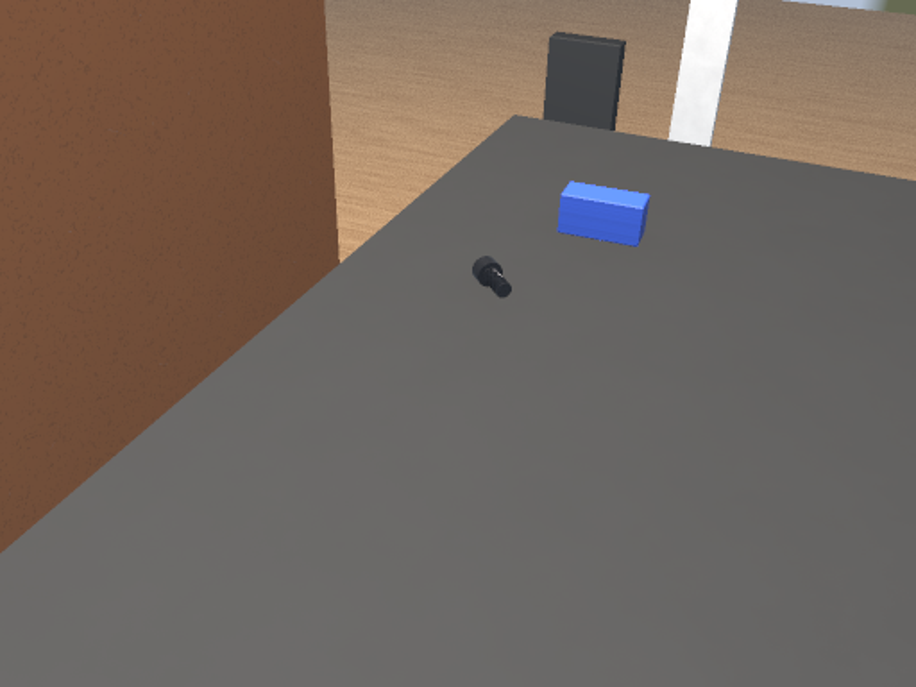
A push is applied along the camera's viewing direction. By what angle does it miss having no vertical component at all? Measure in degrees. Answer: 34
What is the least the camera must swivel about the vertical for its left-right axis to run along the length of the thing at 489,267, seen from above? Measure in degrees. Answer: 68
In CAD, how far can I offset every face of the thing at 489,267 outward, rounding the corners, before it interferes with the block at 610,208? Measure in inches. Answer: 4.6
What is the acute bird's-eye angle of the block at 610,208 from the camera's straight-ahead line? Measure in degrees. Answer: 70
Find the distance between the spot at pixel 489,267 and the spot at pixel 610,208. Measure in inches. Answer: 6.2
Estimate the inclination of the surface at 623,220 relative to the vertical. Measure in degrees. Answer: 0
